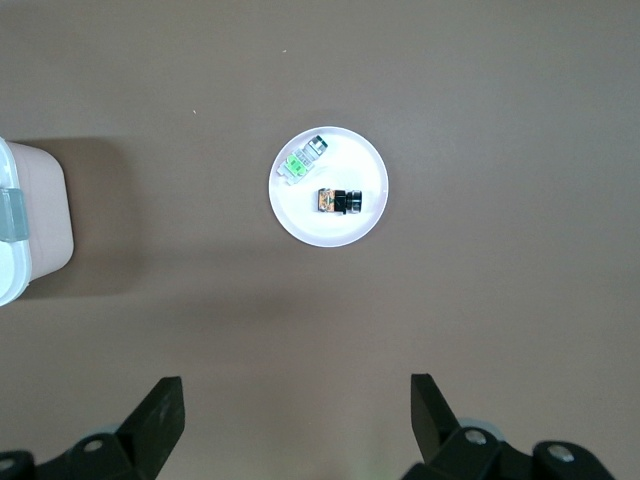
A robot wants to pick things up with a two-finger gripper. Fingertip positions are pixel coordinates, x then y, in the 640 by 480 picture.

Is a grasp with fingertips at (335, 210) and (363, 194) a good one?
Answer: No

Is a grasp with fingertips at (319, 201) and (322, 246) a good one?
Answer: No

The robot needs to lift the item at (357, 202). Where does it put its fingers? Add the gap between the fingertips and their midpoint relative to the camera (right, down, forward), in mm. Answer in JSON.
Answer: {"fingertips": [[337, 219], [341, 183]], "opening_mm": 56, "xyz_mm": [28, -63, 611]}

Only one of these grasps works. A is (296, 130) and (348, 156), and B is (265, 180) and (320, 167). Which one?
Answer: B

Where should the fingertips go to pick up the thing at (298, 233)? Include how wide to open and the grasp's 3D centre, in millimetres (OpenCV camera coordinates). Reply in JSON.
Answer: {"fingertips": [[312, 250], [318, 230]], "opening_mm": 34, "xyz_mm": [-11, -2, 623]}

